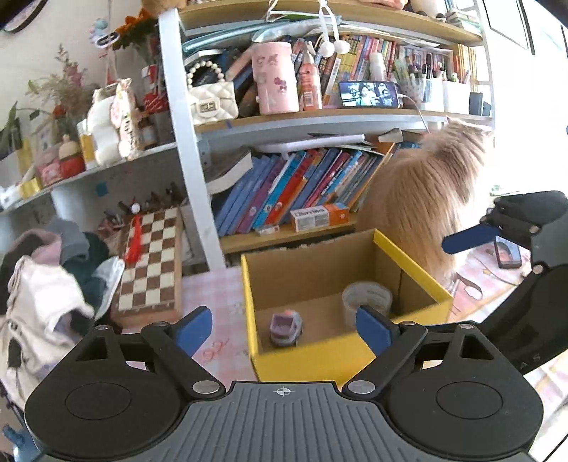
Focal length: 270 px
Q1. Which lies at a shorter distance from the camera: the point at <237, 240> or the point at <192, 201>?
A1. the point at <192, 201>

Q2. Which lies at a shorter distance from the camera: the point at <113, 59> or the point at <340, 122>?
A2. the point at <113, 59>

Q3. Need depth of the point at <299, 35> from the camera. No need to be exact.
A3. 49 cm

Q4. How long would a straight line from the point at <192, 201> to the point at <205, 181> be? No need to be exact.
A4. 7 cm

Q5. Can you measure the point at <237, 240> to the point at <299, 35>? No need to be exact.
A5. 54 cm

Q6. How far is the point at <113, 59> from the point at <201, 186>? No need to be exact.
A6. 43 cm

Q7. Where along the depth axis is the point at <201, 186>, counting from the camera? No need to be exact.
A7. 53 cm

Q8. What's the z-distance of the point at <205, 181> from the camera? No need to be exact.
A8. 58 cm

